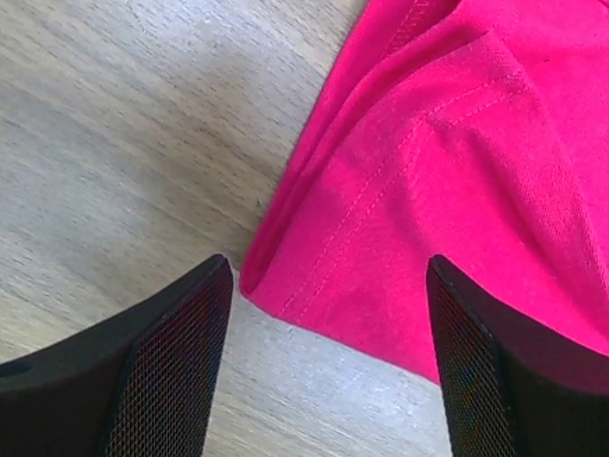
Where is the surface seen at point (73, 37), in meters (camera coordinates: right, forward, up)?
(-0.068, 0.163, 0.056)

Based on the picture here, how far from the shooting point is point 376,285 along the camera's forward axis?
0.648 feet

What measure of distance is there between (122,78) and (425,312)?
0.434 feet

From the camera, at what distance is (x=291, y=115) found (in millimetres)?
179

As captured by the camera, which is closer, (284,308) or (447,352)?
(447,352)

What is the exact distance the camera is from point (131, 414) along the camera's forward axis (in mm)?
86

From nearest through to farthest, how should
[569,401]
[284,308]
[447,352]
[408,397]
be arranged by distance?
[569,401] → [447,352] → [284,308] → [408,397]

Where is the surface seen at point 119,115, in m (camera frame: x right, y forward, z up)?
(-0.056, 0.170, 0.035)

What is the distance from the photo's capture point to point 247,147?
0.589 ft

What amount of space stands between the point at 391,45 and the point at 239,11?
0.05m

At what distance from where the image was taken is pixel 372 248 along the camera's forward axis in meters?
0.19

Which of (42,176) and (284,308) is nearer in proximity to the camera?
(42,176)

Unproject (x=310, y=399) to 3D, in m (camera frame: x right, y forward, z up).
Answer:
(0.003, 0.207, -0.063)

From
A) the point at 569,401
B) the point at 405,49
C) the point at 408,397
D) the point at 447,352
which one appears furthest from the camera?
the point at 408,397

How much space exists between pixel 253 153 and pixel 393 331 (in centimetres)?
8.4

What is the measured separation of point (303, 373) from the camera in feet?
0.67

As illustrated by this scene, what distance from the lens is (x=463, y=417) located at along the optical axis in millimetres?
102

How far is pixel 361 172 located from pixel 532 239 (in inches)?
2.94

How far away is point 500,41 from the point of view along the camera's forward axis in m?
0.17

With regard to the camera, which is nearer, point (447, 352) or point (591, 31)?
point (447, 352)

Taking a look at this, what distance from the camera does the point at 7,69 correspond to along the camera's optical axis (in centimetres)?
16.2

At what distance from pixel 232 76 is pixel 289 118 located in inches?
0.88

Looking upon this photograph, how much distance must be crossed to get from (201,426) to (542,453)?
8.2cm
